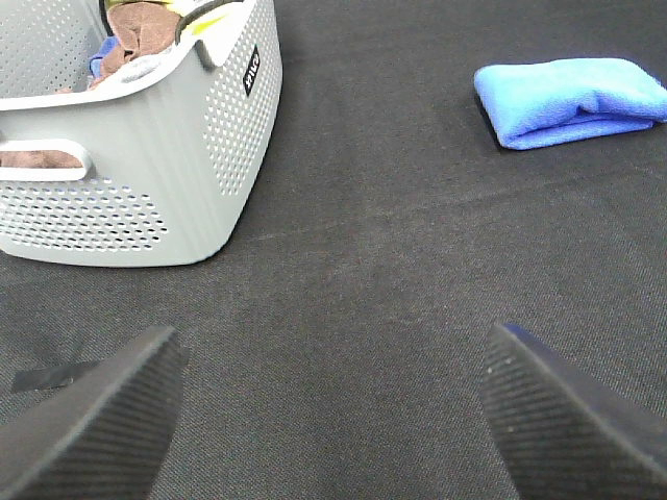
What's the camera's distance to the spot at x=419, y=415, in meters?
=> 0.360 m
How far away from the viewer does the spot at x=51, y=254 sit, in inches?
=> 18.0 in
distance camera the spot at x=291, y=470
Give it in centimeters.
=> 34.3 cm
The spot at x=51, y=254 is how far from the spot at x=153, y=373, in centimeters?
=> 41.5 cm
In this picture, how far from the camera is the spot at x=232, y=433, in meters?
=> 0.361 m
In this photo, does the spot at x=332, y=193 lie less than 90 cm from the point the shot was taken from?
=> yes
